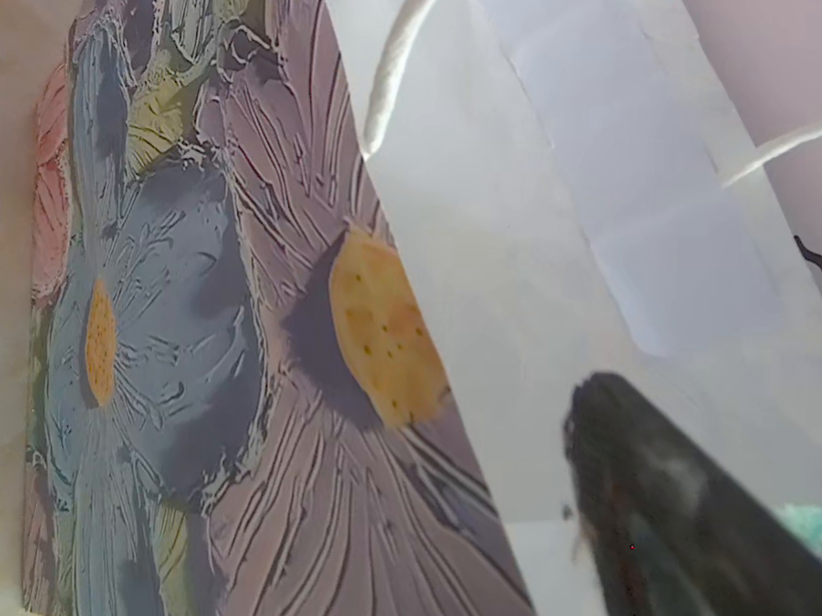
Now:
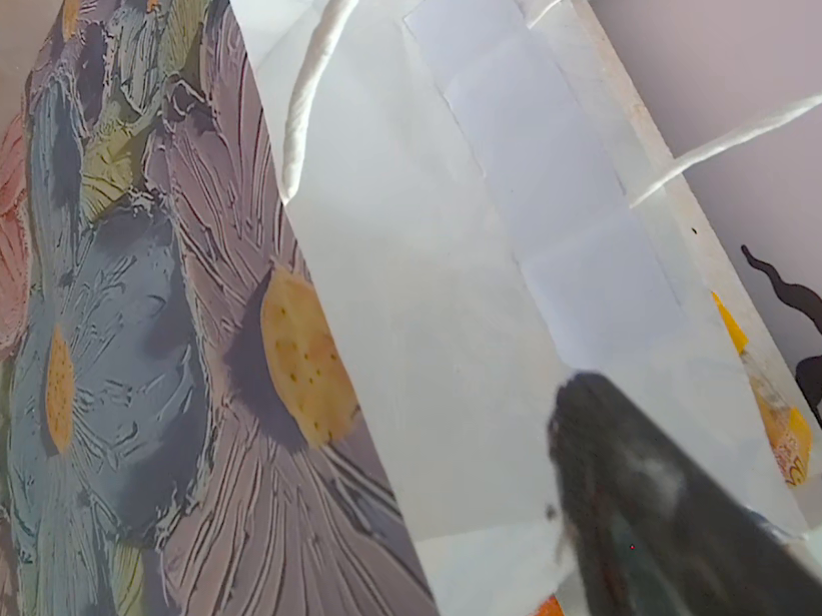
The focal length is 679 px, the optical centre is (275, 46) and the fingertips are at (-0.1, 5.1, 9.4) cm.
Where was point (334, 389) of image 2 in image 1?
[418, 366]
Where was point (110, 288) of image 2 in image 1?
[157, 243]
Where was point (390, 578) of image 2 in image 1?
[479, 578]
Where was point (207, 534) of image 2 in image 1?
[259, 505]
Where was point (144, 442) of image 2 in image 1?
[191, 403]
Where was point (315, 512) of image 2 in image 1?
[389, 497]
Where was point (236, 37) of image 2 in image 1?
out of view
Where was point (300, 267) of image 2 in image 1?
[382, 231]
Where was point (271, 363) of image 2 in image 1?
[341, 332]
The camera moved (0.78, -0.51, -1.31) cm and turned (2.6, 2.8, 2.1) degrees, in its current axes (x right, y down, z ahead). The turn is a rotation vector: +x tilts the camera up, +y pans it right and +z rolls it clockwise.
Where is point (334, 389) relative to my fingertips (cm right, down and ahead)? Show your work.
Same point in image 1: (418, 366)
Lens distortion: small
Without the rotation = (418, 366) rotated by (-2.6, -2.8, -2.1) degrees = (399, 396)
Disparity in x = 399 - 334 = 65 px
Pixels from centre = 399 - 275 = 124 px
Depth = (focal length * move right - pixels from centre * move ahead) / disparity = (679 * 0.78 - 124 * (-1.31)) / 65 = (529.62 - (-162.44)) / 65 = 692.06 / 65 = 10.6 cm
Right of the camera ~ 0.9 cm
Down from the camera ~ 5.0 cm
Offset = (right, down, depth) - fingertips = (0.9, 5.0, 10.6) - (-0.1, 5.1, 9.4) = (1.0, -0.1, 1.2) cm
Would closing now pinch that exact spot? maybe
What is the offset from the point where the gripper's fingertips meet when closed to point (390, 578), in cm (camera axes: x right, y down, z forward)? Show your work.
Same point in image 1: (479, 578)
Lens distortion: small
Without the rotation = (479, 578) rotated by (-2.6, -2.8, -2.1) degrees = (470, 614)
Disparity in x = 470 - 390 = 80 px
Pixels from centre = 470 - 275 = 195 px
Depth = (focal length * move right - pixels from centre * move ahead) / disparity = (679 * 0.78 - 195 * (-1.31)) / 80 = (529.62 - (-255.45)) / 80 = 785.07 / 80 = 9.8 cm
Right of the camera ~ 1.7 cm
Down from the camera ~ 7.2 cm
Offset = (right, down, depth) - fingertips = (1.7, 7.2, 9.8) - (-0.1, 5.1, 9.4) = (1.8, 2.1, 0.4) cm
Would closing now pinch that exact spot? no
